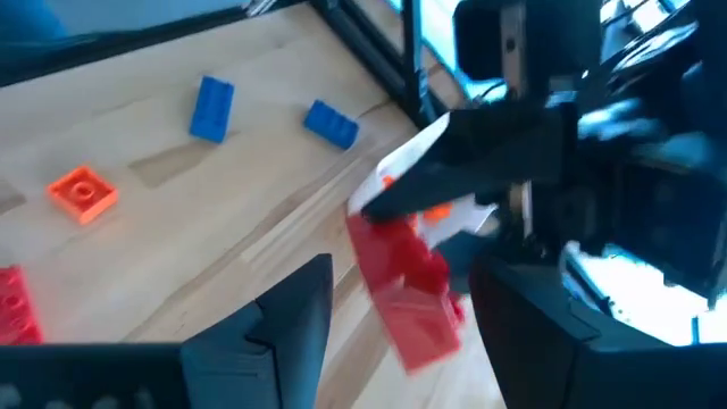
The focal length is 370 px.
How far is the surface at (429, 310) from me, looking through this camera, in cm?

It's 14.3 centimetres away.

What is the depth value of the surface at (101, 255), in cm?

That's 28.7 centimetres.

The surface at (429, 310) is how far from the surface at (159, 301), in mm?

It comes to 248 millimetres.

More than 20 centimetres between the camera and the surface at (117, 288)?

Yes.

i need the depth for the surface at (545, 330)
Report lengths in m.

Roughly 0.068 metres.

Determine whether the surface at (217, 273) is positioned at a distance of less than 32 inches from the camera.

Yes.

